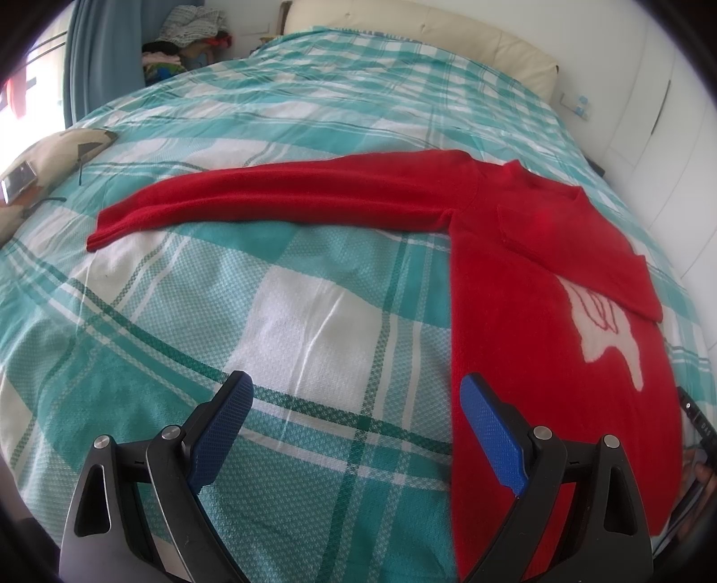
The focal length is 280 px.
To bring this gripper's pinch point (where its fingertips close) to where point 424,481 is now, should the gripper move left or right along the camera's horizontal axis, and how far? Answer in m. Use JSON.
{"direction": "right", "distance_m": 0.032}

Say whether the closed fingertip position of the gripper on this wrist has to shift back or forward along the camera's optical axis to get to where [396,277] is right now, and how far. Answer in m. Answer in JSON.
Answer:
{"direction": "forward", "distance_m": 0.057}

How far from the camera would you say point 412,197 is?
0.764ft

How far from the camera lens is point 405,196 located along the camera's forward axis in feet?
0.760

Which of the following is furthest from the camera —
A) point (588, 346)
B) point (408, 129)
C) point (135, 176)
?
point (408, 129)

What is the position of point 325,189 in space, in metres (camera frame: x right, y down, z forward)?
(-0.025, -0.092, 0.219)

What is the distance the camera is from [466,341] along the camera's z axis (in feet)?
0.498

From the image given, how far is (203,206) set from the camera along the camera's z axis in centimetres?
18.0

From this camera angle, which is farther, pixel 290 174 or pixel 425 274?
pixel 290 174

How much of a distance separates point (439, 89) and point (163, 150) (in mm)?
1017

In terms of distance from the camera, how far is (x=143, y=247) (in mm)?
159

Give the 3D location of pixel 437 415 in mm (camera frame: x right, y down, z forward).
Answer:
(43, 60, 129)

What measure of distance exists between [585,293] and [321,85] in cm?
66.7

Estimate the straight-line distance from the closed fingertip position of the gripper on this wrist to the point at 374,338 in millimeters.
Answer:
26

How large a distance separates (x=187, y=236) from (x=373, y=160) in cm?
19.1

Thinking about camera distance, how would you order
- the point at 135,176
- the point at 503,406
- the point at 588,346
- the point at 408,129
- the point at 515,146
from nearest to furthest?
1. the point at 503,406
2. the point at 588,346
3. the point at 135,176
4. the point at 408,129
5. the point at 515,146

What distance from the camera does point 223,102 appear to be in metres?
0.379

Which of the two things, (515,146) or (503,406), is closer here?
(503,406)

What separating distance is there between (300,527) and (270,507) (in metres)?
0.015

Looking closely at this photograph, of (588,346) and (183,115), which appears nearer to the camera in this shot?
(588,346)

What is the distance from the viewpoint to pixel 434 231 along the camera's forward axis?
0.221 meters

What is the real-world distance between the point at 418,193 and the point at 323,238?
103 mm

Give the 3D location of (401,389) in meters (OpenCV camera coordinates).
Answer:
(0.024, 0.045, 0.133)

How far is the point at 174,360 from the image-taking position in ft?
0.412

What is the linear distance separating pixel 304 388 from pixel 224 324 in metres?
0.061

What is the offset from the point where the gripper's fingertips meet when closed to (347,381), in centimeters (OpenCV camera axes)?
(-0.3, 0.5, -0.1)

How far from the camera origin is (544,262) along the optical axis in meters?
0.207
